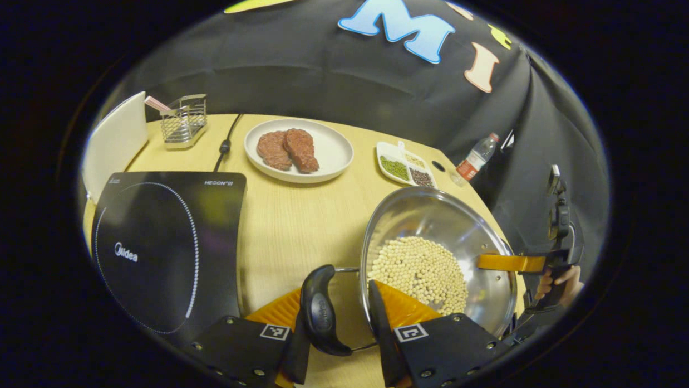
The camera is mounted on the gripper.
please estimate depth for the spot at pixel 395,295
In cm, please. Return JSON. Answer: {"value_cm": 10.9}
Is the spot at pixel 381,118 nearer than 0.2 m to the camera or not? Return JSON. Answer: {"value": false}
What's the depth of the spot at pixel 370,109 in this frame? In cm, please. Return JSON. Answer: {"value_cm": 51.6}
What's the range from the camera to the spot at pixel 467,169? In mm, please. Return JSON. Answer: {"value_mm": 450}
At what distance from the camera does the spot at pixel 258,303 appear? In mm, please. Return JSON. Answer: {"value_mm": 138}
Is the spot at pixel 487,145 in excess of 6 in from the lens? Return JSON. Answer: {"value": true}
